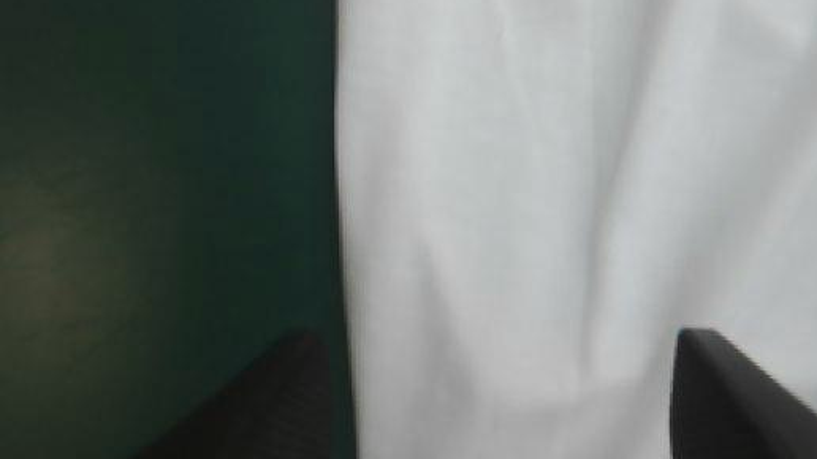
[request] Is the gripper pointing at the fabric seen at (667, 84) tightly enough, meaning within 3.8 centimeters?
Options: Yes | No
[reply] No
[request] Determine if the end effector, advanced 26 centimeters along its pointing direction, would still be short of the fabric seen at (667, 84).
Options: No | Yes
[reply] No
